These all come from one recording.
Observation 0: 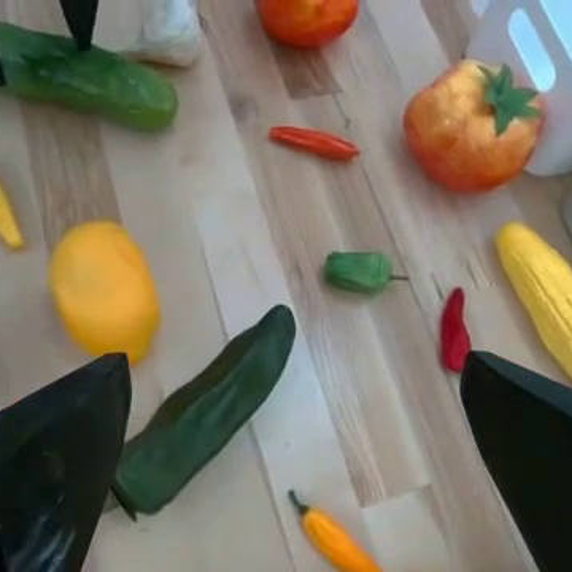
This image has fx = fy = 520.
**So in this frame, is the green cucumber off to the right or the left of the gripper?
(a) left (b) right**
(a) left

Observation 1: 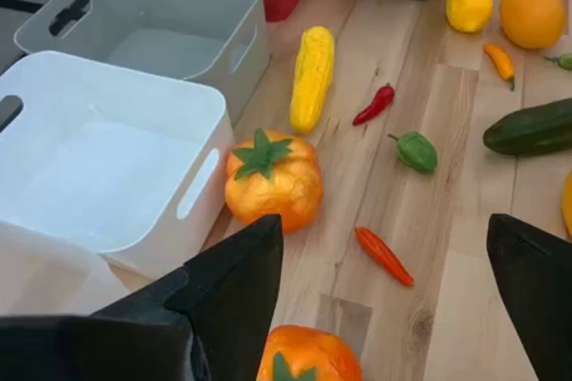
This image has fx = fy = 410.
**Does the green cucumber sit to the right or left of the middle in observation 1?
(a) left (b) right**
(b) right

